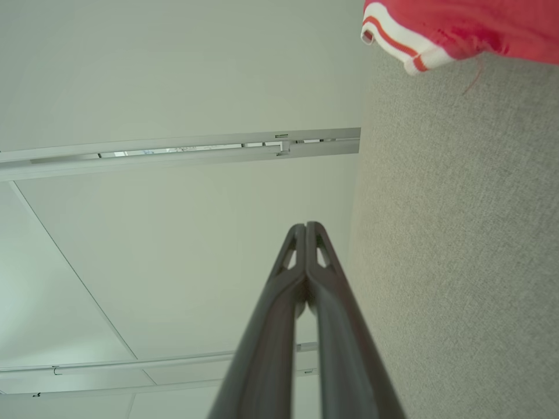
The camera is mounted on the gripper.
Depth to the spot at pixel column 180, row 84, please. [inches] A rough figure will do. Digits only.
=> 28
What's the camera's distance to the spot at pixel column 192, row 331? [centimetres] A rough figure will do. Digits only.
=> 124
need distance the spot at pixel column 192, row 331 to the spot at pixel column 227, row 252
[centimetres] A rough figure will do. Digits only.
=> 48
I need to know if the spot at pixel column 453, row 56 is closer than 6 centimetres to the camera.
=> no
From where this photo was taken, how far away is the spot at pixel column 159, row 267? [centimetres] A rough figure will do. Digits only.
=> 102
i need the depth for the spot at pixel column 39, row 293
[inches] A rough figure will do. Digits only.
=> 41
